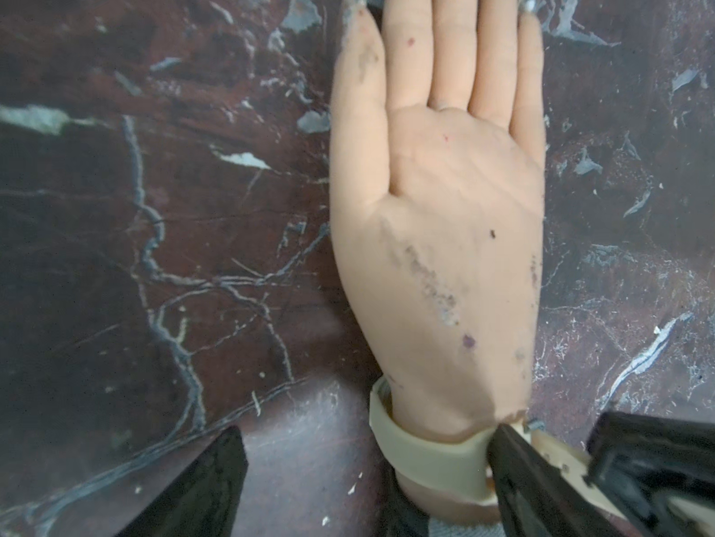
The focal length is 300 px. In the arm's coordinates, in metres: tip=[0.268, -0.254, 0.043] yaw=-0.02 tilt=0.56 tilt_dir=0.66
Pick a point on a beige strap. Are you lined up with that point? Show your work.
Beige strap: at (429, 460)
Spot straight below the gripper: (333, 393)
Error right in the image ≈ 0.017 m
Error up in the image ≈ -0.007 m
Image right, in the arm's axes = (cos(yaw), sin(yaw)) = (cos(-0.02), sin(-0.02)) = (1.000, -0.020)
Image up, in the arm's axes = (-sin(yaw), cos(yaw)) = (0.020, 1.000)
Move = error right × image right + error up × image up = 0.017 × (1.000, -0.020) + (-0.007) × (0.020, 1.000) = (0.017, -0.007) m
Target = tip + move = (0.268, -0.254) + (0.017, -0.007) = (0.285, -0.261) m
Distance to move = √(0.017² + (-0.007)²) = 0.018 m
Lined up (within 0.02 m)? 0.018 < 0.02, so yes
